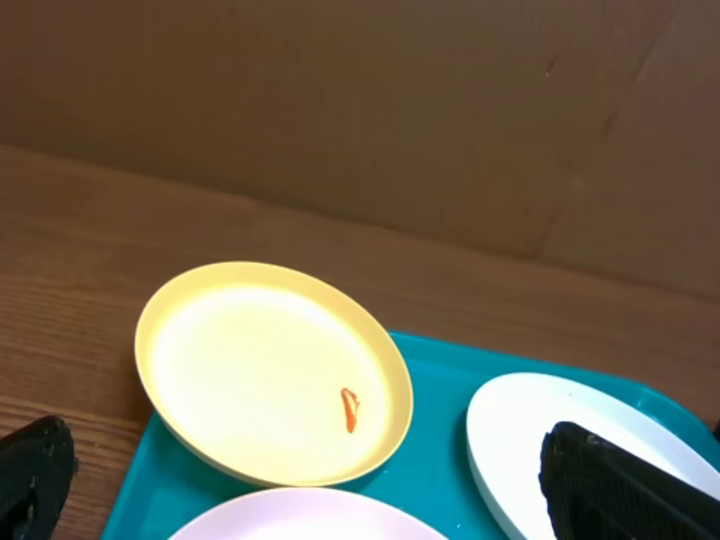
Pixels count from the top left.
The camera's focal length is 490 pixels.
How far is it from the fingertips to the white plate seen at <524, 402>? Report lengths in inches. It's 12.6 in.
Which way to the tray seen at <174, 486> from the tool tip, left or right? From what I can see, left.
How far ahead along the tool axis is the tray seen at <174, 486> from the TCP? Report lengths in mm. 110 mm or so.
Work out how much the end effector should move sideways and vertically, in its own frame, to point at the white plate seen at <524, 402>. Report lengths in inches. Move 6.4 in to the right and 6.9 in down.
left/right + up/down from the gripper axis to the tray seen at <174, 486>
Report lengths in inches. The sideways and vertical offset from the gripper's axis to the tray seen at <174, 486> is 2.8 in to the left and 5.7 in down.
